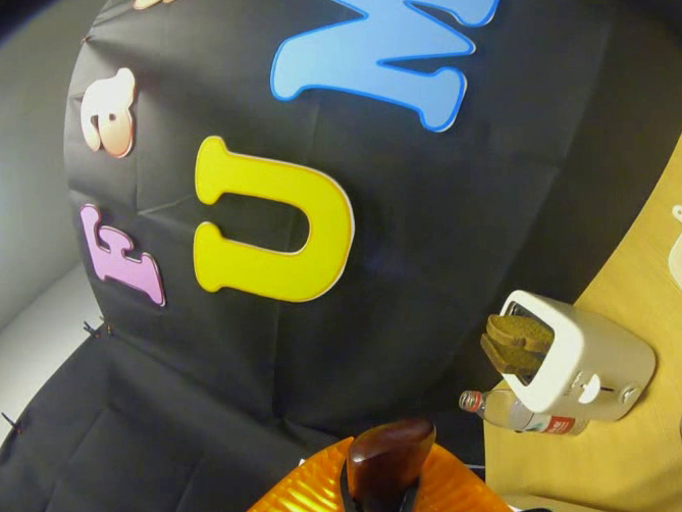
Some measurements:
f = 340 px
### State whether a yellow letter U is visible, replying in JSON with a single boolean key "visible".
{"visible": true}

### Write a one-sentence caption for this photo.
A tilted wrist-camera view shows colourful letters on a black backdrop beside a wooden table with a small appliance and a bottle.

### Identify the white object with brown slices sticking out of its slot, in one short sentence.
It is a toaster holding slices of bread.

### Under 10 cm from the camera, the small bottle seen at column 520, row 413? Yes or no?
no

